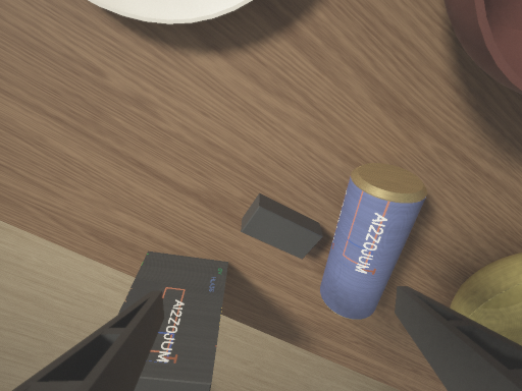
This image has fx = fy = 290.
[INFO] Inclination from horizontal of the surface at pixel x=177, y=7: 35°
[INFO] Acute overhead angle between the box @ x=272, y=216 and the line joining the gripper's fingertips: 30°
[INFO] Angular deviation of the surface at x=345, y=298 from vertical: 60°
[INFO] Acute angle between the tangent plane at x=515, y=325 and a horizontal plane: 41°
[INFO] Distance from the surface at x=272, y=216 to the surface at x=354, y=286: 8.8 cm
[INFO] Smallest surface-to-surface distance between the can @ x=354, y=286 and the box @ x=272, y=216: 0.9 cm
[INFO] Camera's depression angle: 57°
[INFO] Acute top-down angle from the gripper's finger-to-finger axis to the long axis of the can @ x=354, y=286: 86°
